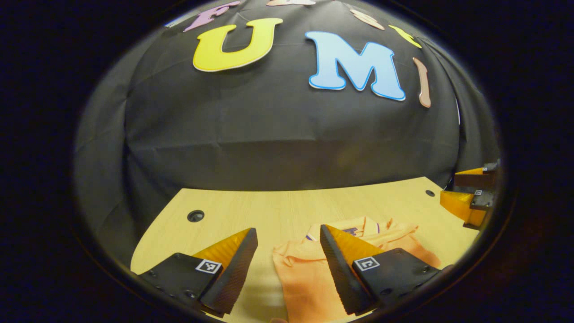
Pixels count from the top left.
In this picture, how far from the camera is the point at (172, 212)?
about 320 mm
How much distance separates the camera from the point at (192, 86)?
about 335 mm
How much farther away does the point at (183, 85) sit than the point at (204, 241)?
about 75 mm
Which object, the point at (216, 210) or the point at (258, 153), has more distance to the camera?
the point at (258, 153)
